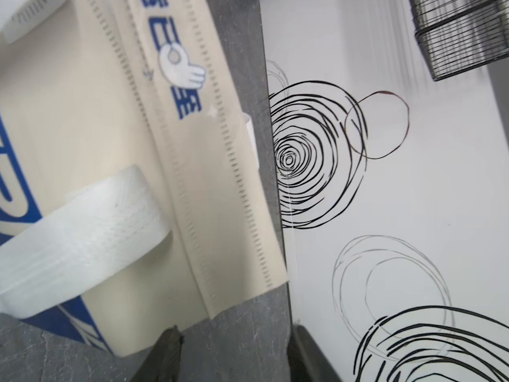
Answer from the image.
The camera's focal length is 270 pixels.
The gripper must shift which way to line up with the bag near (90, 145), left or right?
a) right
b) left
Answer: b
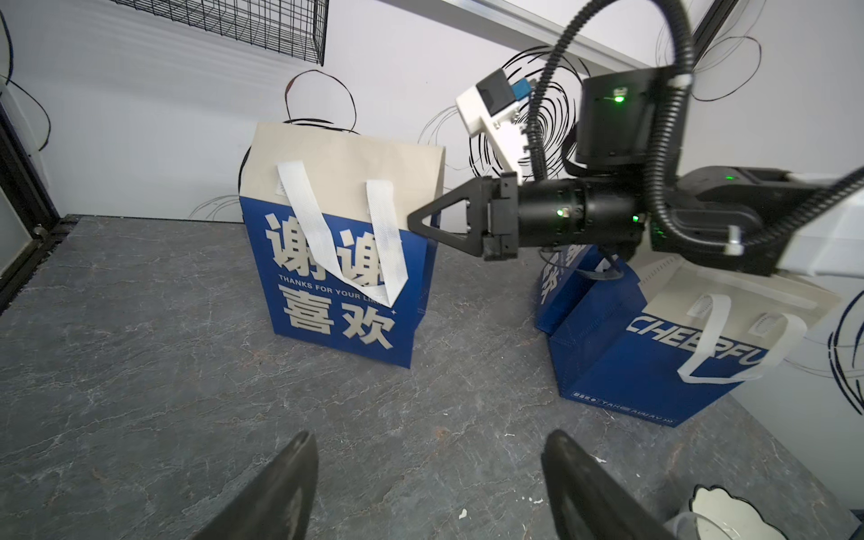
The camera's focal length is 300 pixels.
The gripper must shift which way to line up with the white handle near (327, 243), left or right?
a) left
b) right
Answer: a
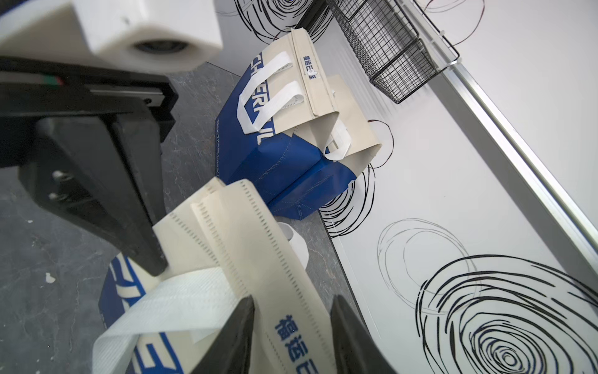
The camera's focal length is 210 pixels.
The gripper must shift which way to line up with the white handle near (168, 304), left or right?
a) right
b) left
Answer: b
